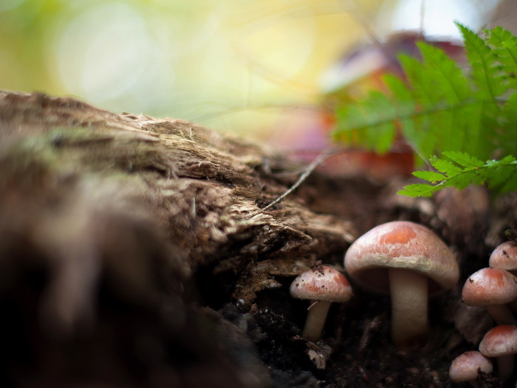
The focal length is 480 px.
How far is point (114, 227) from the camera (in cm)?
11.8
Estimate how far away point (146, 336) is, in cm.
12.3
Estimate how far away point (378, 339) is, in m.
0.208
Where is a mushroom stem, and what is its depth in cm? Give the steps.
Position in the image: (407, 306)
Edge pixels: (406, 269), (407, 347)
Apparent size = sqrt((407 - 406)^2 + (347 - 269)^2) = 78 px
Real size: about 3.3 cm
Distance from the camera = focal length * real size / apparent size = 480 * 3.3 / 78 = 20.3 cm
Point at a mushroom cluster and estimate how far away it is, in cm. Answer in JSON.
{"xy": [411, 287], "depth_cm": 20.8}
